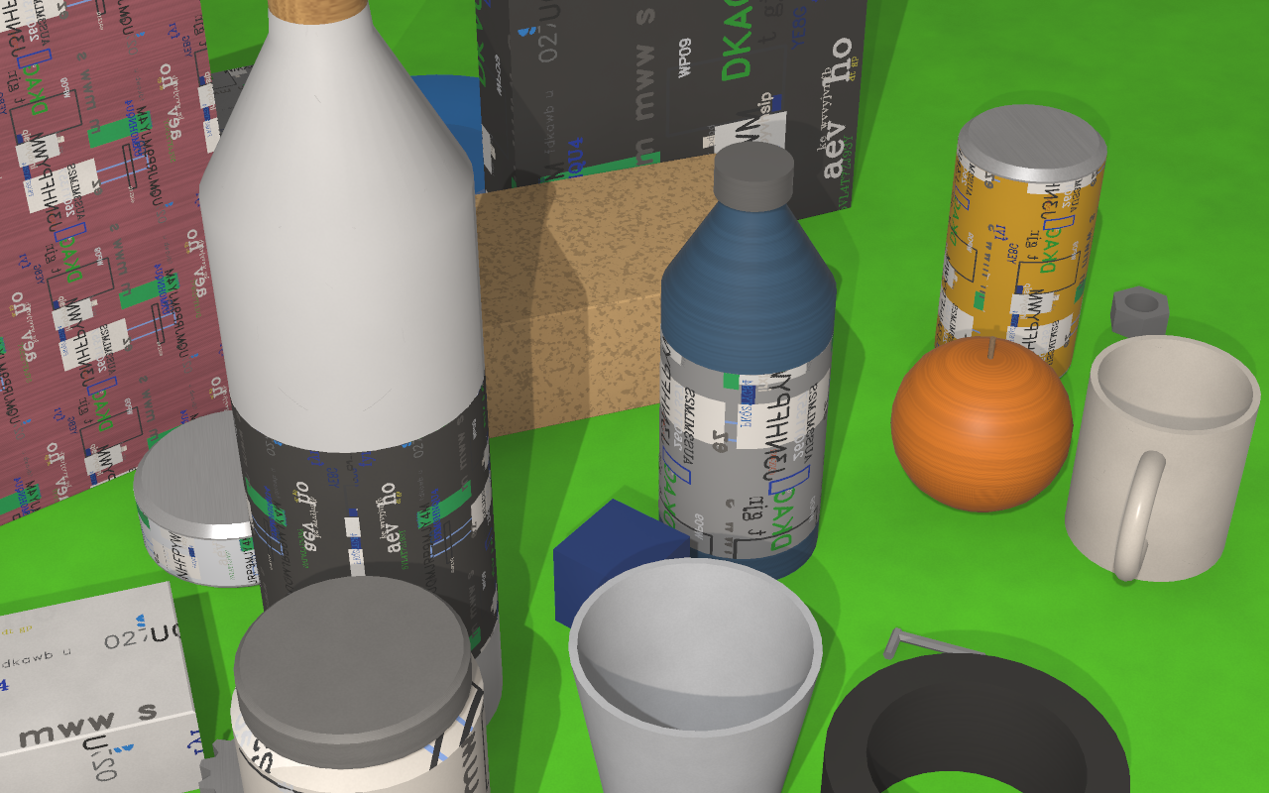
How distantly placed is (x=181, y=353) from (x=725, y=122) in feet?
0.988

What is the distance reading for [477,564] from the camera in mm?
704

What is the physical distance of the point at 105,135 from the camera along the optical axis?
2.567 feet

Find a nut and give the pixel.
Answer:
[1139,312]

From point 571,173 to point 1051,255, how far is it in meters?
0.242

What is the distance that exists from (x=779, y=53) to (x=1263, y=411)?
29.2 centimetres

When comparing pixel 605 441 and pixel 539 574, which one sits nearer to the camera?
pixel 539 574

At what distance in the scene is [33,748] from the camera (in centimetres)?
69.1

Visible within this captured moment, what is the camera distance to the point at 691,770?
0.652m

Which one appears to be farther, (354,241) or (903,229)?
(903,229)

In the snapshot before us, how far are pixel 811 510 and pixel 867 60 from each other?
457mm

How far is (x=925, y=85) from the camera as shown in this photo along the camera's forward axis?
1.163 meters

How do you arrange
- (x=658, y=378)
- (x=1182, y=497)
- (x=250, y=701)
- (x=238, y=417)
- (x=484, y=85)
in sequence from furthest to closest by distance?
(x=484, y=85) → (x=658, y=378) → (x=1182, y=497) → (x=238, y=417) → (x=250, y=701)

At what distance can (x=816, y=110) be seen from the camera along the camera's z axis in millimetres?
1006

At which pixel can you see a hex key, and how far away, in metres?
(921, 642), 0.786 metres

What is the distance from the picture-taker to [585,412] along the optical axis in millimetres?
904

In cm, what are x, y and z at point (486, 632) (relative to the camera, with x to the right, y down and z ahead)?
(-5.5, 8.8, 72.9)

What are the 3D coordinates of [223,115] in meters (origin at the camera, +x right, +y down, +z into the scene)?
(-0.210, -0.143, 0.995)

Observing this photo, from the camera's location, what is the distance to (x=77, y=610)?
29.38 inches
